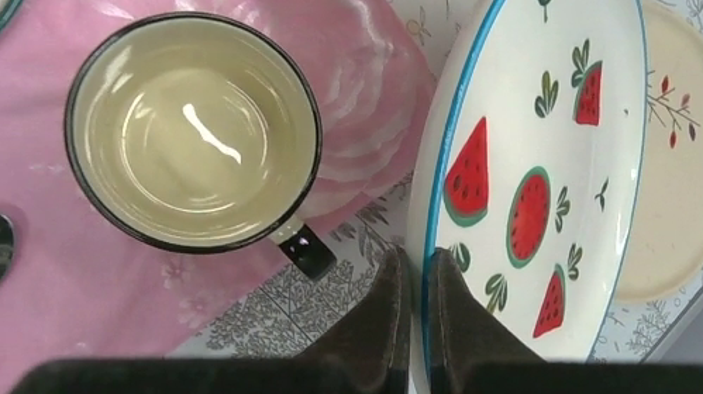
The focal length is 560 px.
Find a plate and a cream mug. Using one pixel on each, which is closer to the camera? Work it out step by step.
Plate: at (692, 172), depth: about 40.7 cm
Cream mug: at (195, 125), depth: about 20.3 cm
Depths: 20.3 < 40.7
Closer to the camera: cream mug
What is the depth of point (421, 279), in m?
0.125
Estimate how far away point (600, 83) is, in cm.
21.9
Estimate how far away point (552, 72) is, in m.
0.198
